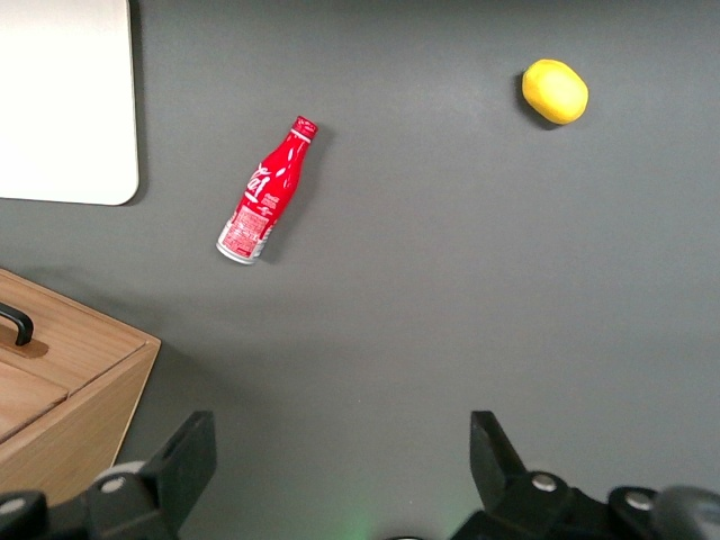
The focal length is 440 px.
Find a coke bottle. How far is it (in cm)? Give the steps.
Pixel: (273, 182)
Opposite edges: (232, 258), (308, 120)
Apparent size = sqrt((308 - 232)**2 + (258 - 120)**2) = 158 px
Real size ~ 18.7 cm
Distance = focal length * real size / apparent size = 440 * 18.7 / 158 = 52.1 cm
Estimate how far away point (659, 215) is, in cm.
54.8
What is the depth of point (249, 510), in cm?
64.5
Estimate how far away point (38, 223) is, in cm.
56.1
